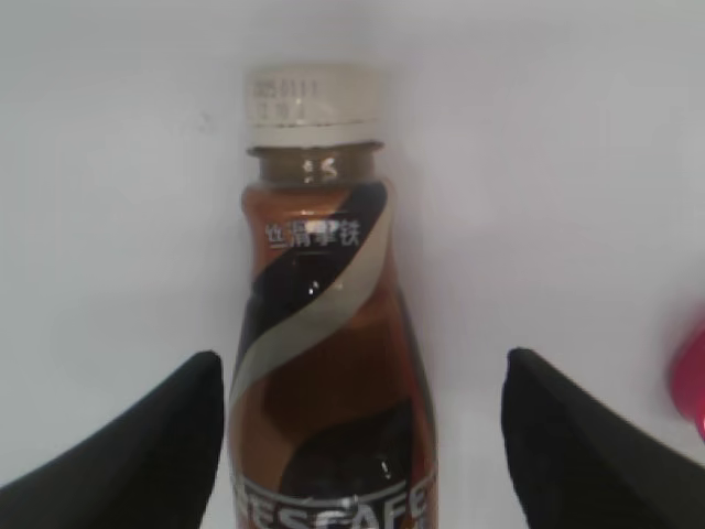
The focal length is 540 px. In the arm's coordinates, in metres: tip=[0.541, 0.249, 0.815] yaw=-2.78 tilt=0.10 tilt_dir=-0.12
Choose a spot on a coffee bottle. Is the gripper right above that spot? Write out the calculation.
Coffee bottle: at (325, 363)
Going straight down, the gripper lands at: (363, 389)
Error right in the picture ~ -0.008 m
Error up in the picture ~ 0.007 m
Picture right, in the arm's axes = (cos(yaw), sin(yaw)) = (cos(-2.78), sin(-2.78)) = (-0.935, -0.354)
Picture up, in the arm's axes = (-sin(yaw), cos(yaw)) = (0.354, -0.935)
Move = error right * picture right + error up * picture up = -0.008 * (-0.935, -0.354) + 0.007 * (0.354, -0.935) = (0.010, -0.004) m
Goal = tip + move = (0.541, 0.249) + (0.010, -0.004) = (0.551, 0.245) m
Distance to move = sqrt(0.010**2 + (-0.004)**2) = 0.011 m
Lined up (within 0.02 m)? 0.011 < 0.02, so yes
